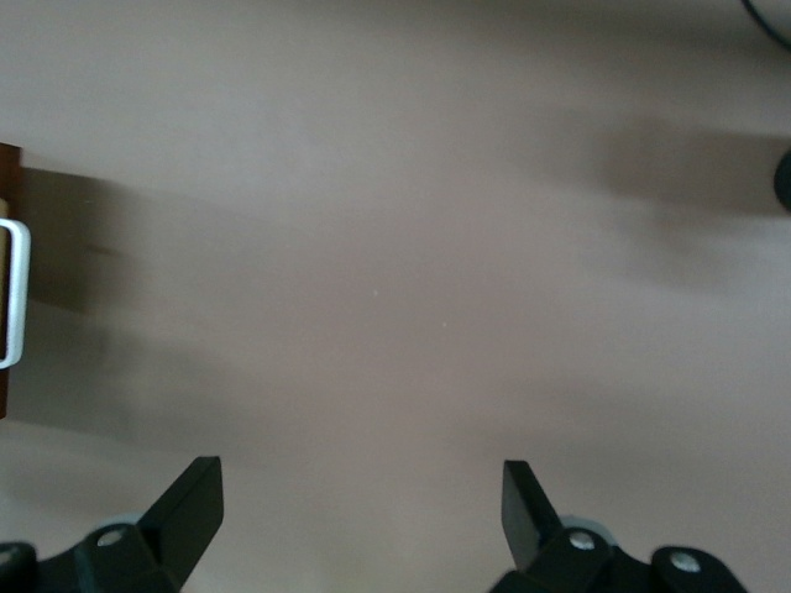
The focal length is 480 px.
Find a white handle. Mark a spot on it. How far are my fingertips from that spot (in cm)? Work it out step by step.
Where the fingertips would meet: pixel (367, 472), depth ≈ 16.4 cm
White handle: pixel (20, 235), depth ≈ 51.5 cm
Ahead = object depth - fingertip depth = 51.5 - 16.4 = 35.1 cm
Right of the fingertips ≈ -40.1 cm
Down from the fingertips ≈ -12.8 cm
Straight-line distance = sqrt(ahead^2 + right^2 + down^2) = sqrt(35.1^2 + (-40.1)^2 + (-12.8)^2) = 54.8 cm
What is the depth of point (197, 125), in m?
0.618
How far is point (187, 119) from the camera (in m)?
0.618
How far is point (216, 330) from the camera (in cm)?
65.1
